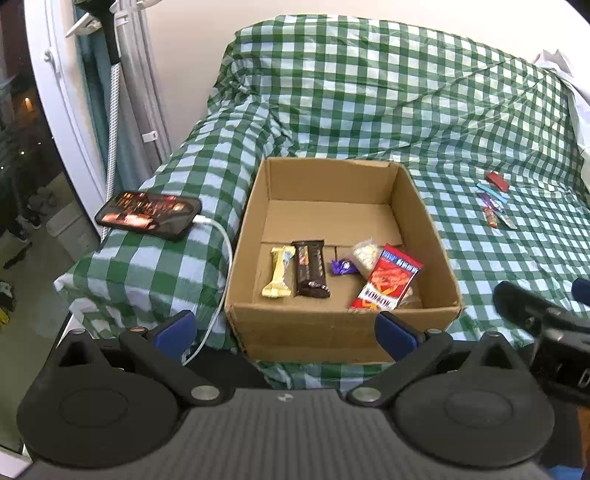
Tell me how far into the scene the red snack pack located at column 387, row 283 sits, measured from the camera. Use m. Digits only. 0.367
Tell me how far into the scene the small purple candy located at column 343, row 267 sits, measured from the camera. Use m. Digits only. 0.426
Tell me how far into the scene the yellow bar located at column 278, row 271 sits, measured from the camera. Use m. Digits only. 0.403
